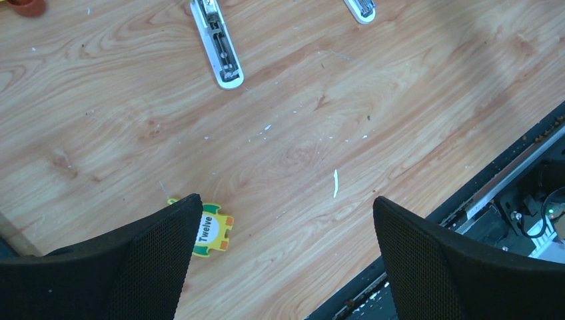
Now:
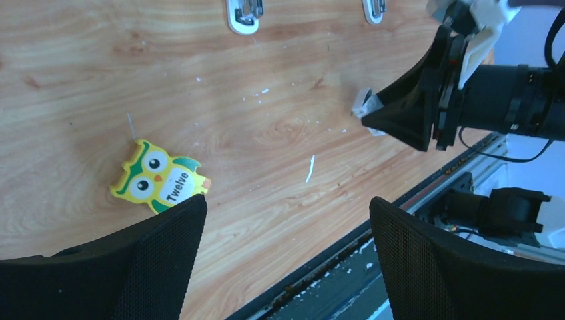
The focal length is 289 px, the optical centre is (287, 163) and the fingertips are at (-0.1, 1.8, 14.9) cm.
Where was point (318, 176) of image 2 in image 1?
[347, 188]
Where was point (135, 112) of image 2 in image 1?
[164, 178]
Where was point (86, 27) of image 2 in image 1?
[119, 129]
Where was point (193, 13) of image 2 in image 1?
[189, 89]
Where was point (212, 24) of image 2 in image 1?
[206, 90]
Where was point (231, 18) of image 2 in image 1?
[218, 80]
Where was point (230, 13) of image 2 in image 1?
[217, 77]
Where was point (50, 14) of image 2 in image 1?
[96, 130]
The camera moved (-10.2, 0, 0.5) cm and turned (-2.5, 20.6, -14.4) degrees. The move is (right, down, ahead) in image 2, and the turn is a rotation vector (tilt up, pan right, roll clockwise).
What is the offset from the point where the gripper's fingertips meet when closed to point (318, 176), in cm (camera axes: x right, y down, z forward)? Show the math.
Match in image 1: (347, 188)
Lens distortion: small
With the camera's turn undone = (347, 188) rotated by (2.5, -20.6, 14.4) degrees = (236, 176)
Shift in x = 236 - 318 = -82 px
Pixels from centre = 236 - 287 = -51 px
Depth = (focal length · move right - pixels from centre · move ahead) / shift = (289 · (-10.2) - (-51) · 0.5) / (-82) = (-2947.8 - (-25.5)) / (-82) = -2922.3 / (-82) = 35.6 cm
Right of the camera = (x - centre x) · depth / focal length = (318 - 287) · 35.6 / 289 = 3.8 cm
Down from the camera = (y - centre y) · depth / focal length = (176 - 163) · 35.6 / 289 = 1.6 cm
Offset = (right, down, depth) - fingertips = (3.8, 1.6, 35.6) - (-0.1, 1.8, 14.9) = (3.9, -0.2, 20.7) cm
Between the fingers? no
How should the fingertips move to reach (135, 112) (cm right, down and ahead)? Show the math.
Match in image 1: (164, 178)
Lens distortion: small
With the camera's turn undone = (164, 178) rotated by (2.5, -20.6, 14.4) degrees = (14, 113)
Shift in x = 14 - 135 = -121 px
Pixels from centre = 14 - 287 = -273 px
Depth = (focal length · move right - pixels from centre · move ahead) / shift = (289 · (-10.2) - (-273) · 0.5) / (-121) = (-2947.8 - (-136.5)) / (-121) = -2811.3 / (-121) = 23.2 cm
Right of the camera = (x - centre x) · depth / focal length = (135 - 287) · 23.2 / 289 = -12.2 cm
Down from the camera = (y - centre y) · depth / focal length = (112 - 163) · 23.2 / 289 = -4.1 cm
Offset = (right, down, depth) - fingertips = (-12.2, -4.1, 23.2) - (-0.1, 1.8, 14.9) = (-12.1, -5.9, 8.3) cm
Between the fingers? no
